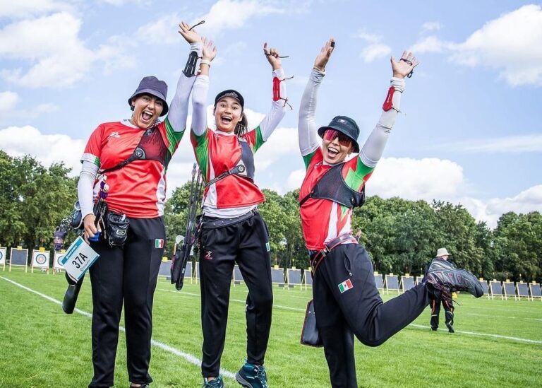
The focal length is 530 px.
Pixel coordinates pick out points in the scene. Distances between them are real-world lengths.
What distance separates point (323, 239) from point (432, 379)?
12.1 feet

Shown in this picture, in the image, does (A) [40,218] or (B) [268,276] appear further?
(A) [40,218]

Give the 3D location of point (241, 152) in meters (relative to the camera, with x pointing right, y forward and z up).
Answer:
(-0.28, 4.90, 0.39)

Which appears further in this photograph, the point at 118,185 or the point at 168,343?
the point at 168,343

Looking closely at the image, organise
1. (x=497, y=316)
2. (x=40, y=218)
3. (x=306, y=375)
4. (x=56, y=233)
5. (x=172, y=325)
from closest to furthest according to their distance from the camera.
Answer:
(x=56, y=233), (x=306, y=375), (x=172, y=325), (x=497, y=316), (x=40, y=218)

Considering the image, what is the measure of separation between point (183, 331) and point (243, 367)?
4.98 m

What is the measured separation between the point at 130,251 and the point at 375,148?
2200 millimetres

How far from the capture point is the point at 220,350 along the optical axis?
4711mm

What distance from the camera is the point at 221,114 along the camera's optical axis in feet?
16.4

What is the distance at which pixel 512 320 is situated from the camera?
19.0m

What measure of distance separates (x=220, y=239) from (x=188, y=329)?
5742 millimetres

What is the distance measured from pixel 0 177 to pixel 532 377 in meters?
66.3

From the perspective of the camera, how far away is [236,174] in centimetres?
481

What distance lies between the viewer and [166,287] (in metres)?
27.5

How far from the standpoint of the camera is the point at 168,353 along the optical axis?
284 inches

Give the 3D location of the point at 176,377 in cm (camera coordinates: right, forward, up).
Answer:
(-101, 566, -198)

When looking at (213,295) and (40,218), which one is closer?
(213,295)

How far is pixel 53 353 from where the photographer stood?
267 inches

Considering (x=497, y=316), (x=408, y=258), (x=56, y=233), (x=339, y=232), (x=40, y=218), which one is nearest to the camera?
(x=339, y=232)

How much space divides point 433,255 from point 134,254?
77.6m

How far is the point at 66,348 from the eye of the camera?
7184mm

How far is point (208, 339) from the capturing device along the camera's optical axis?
4.68 meters

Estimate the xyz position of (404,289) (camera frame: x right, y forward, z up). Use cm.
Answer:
(1274, 5034, -912)
